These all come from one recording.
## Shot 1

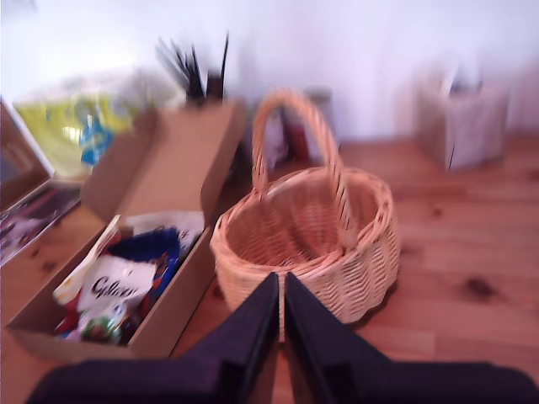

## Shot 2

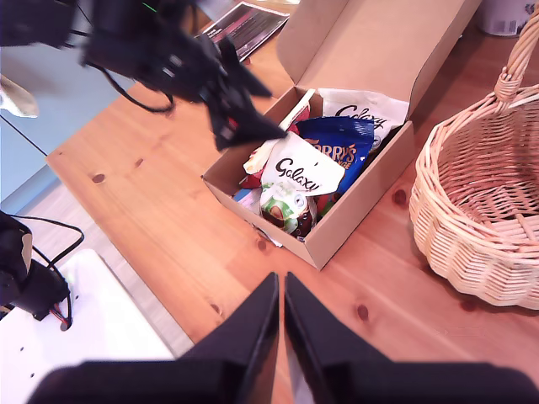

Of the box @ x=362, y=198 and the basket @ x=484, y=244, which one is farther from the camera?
box
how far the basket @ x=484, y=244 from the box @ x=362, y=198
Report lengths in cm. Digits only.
17.2
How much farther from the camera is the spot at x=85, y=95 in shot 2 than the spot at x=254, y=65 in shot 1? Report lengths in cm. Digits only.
122.5
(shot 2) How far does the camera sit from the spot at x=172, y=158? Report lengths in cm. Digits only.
68.1
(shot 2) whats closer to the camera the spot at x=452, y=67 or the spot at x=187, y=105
spot at x=452, y=67
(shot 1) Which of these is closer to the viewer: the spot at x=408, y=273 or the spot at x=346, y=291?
spot at x=346, y=291
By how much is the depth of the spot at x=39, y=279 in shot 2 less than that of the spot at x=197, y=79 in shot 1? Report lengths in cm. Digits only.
22.2
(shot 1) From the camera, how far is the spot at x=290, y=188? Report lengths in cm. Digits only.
50.0
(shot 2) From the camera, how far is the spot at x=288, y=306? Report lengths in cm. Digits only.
10.6
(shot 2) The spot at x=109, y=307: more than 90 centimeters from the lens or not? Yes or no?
No.
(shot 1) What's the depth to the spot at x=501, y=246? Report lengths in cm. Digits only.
48.1
